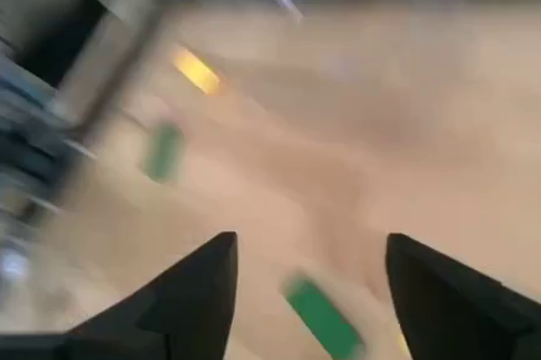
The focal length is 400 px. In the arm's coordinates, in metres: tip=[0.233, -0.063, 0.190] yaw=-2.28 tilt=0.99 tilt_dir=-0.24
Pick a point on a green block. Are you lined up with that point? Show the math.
Green block: pixel (324, 321)
Spot straight below the gripper: (467, 324)
Gap right in the picture: about -0.099 m
Gap up in the picture: about 0.008 m
Picture right, in the arm's axes = (cos(yaw), sin(yaw)) = (cos(-2.28), sin(-2.28)) = (-0.651, -0.759)
Picture up, in the arm's axes = (-sin(yaw), cos(yaw)) = (0.759, -0.651)
Move = gap right * picture right + gap up * picture up = -0.099 * (-0.651, -0.759) + 0.008 * (0.759, -0.651) = (0.071, 0.070) m
New position = tip + move = (0.233, -0.063) + (0.071, 0.070) = (0.304, 0.007) m
Distance to move = sqrt(0.071^2 + 0.070^2) = 0.100 m
Lined up (within 0.02 m)? 0.100 >= 0.02, so no
